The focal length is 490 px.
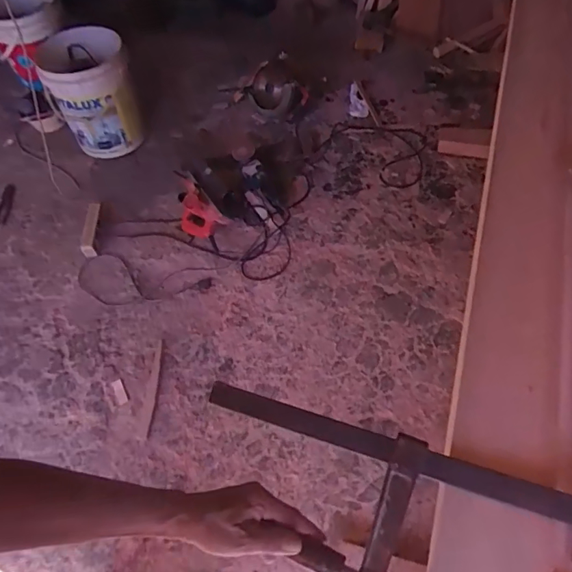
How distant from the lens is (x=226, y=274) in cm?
155.4

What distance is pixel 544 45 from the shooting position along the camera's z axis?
1037mm

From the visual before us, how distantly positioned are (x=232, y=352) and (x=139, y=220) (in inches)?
23.56

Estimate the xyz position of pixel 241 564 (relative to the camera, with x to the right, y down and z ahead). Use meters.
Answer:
(-0.106, 0.660, 1.153)

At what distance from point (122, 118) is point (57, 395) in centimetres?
95.7

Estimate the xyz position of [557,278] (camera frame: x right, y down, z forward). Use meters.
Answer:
(0.372, -0.010, 0.664)

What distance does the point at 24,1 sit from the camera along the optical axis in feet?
5.66

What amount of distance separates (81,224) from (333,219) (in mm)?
853

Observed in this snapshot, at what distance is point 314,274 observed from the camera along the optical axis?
1.56 metres

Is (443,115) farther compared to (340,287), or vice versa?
(443,115)

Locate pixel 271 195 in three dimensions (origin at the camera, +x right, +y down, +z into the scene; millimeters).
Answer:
(-53, -329, 1763)

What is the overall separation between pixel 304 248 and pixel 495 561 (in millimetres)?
1202

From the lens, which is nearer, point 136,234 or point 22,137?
point 136,234

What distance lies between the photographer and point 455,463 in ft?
1.72

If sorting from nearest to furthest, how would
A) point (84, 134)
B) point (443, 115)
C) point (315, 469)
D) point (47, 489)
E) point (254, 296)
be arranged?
point (47, 489) → point (315, 469) → point (254, 296) → point (84, 134) → point (443, 115)

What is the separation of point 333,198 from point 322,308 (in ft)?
1.45

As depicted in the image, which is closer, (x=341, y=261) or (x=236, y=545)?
(x=236, y=545)

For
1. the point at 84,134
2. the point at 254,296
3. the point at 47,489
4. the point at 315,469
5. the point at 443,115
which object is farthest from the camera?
the point at 443,115

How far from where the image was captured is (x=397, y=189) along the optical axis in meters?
1.72

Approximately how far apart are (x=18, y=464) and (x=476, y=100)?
6.821ft

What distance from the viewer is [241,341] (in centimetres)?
144.8

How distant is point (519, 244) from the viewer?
2.281 feet

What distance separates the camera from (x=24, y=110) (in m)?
1.84
